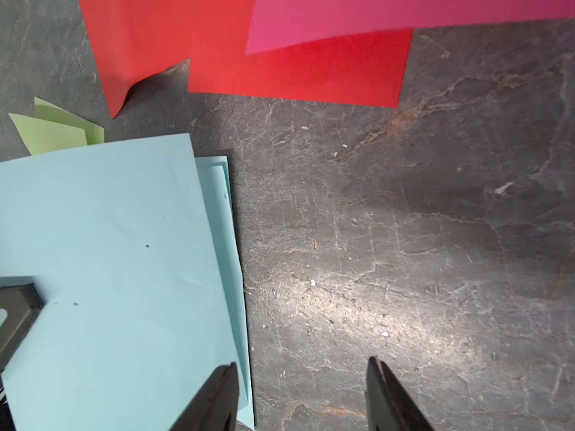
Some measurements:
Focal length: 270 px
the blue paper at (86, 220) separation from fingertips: 17.4 cm
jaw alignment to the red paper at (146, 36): 12.2 cm left, 12.3 cm up
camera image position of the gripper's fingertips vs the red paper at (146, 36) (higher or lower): lower
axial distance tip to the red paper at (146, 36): 19.4 cm
